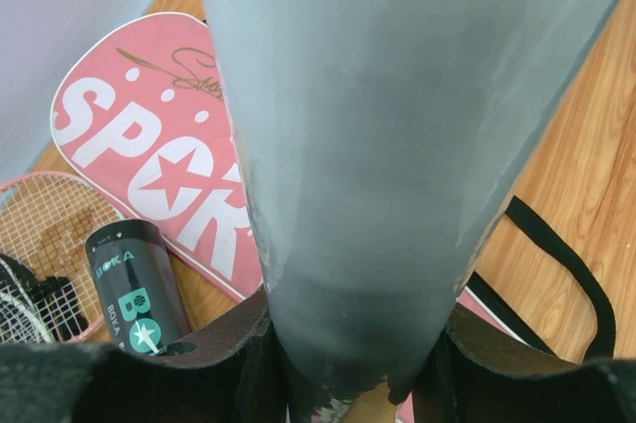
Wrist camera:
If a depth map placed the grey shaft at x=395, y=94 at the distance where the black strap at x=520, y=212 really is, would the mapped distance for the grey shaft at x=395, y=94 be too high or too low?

too high

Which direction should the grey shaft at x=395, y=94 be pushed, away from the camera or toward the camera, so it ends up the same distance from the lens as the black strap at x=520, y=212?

away from the camera

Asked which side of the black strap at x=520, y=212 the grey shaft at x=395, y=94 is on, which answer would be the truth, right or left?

left

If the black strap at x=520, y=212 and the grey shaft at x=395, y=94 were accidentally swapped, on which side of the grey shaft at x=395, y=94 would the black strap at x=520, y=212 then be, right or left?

left

